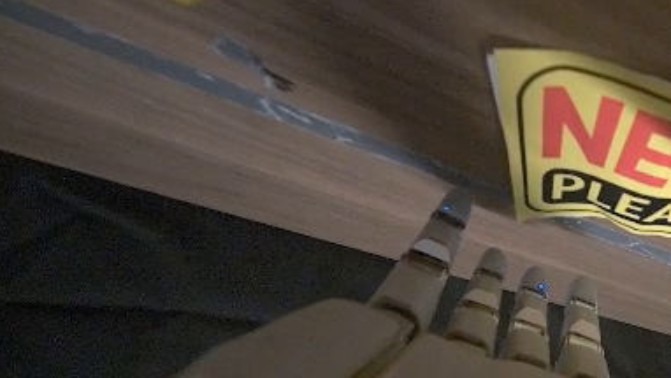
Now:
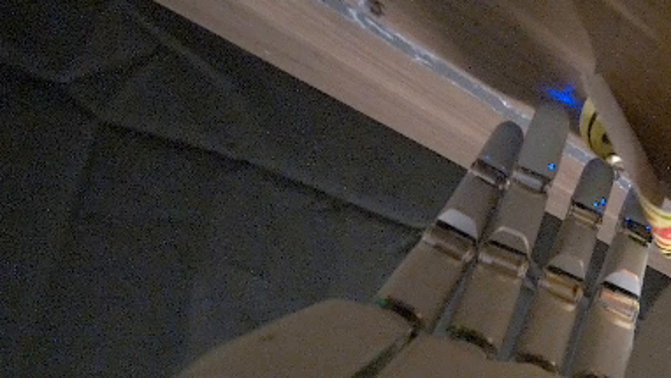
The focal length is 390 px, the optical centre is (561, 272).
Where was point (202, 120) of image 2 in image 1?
[126, 278]
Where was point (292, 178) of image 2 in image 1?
[232, 316]
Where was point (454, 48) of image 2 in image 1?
[369, 108]
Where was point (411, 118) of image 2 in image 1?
[352, 221]
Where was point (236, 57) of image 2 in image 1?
[163, 208]
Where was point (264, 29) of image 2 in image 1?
[185, 163]
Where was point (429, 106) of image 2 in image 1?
[364, 196]
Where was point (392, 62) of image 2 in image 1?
[317, 154]
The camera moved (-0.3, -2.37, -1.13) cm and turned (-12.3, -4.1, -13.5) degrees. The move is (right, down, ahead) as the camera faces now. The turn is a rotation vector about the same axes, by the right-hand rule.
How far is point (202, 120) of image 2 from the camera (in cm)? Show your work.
In image 1: (126, 278)
Lens distortion: small, but non-square pixels can throw off triangulation
Depth by eye: about 34.7 cm
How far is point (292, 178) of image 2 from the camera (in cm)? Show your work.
In image 1: (232, 316)
Lens distortion: small, but non-square pixels can throw off triangulation
Depth by eye: about 37.6 cm
